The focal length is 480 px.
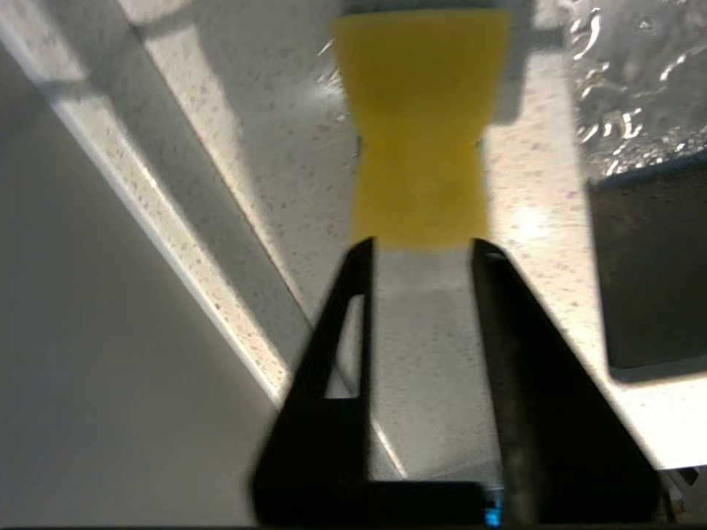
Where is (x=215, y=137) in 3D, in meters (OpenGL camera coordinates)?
(-0.059, 0.055, -0.212)

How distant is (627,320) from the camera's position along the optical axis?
0.315m

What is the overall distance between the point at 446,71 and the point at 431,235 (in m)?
0.065

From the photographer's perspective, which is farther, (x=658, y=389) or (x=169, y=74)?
(x=658, y=389)

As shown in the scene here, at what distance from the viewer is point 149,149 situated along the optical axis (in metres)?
0.182

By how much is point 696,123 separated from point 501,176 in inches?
11.85

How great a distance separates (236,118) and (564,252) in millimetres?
161

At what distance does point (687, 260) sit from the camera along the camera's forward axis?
33.9cm

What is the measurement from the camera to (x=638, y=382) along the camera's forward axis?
0.903 ft

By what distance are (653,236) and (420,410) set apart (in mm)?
238

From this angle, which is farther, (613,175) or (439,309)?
(613,175)

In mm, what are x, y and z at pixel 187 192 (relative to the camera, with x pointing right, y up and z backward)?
(-66, 29, -197)

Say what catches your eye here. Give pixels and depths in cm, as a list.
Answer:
- yellow sponge (423,125): 18.6 cm

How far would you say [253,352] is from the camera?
230 mm

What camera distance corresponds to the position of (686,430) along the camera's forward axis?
0.968ft

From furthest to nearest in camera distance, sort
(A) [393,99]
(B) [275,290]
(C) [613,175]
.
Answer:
(C) [613,175], (B) [275,290], (A) [393,99]

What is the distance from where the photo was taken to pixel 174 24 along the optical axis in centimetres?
18.7

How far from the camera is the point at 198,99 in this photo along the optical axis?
203 millimetres
